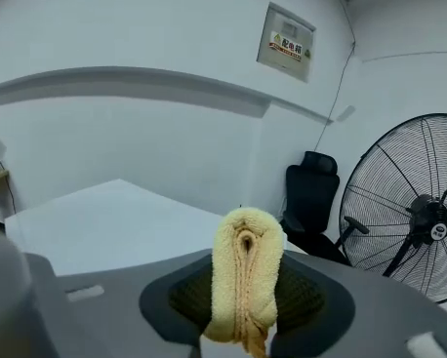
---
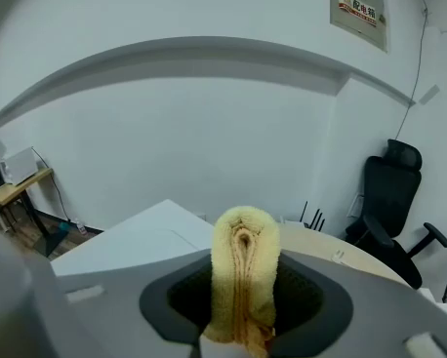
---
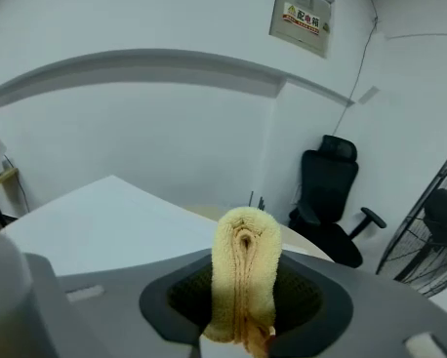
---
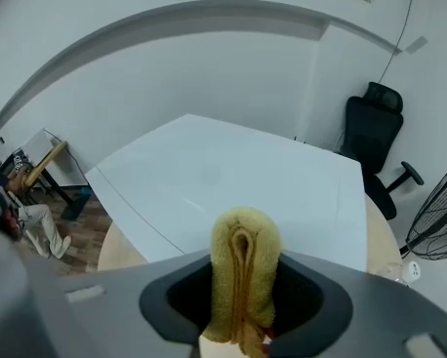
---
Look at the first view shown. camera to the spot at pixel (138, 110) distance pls About 0.916m.
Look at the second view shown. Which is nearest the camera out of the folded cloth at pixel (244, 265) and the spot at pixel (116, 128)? The folded cloth at pixel (244, 265).
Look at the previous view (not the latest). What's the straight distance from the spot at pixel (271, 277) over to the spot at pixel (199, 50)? About 0.939m.
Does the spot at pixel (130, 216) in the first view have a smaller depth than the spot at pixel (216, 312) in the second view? No.
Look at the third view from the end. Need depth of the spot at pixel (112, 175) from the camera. About 1.035m.
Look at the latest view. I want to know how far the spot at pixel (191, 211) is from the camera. About 0.176m.
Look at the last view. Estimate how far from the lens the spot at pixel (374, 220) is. About 0.361m.
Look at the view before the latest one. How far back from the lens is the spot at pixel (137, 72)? About 0.768m.
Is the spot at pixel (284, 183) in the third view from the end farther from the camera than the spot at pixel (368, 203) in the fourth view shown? Yes.
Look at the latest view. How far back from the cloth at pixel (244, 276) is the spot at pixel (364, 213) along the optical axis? About 0.061m.
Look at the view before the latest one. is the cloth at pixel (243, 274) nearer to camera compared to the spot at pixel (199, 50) Yes.
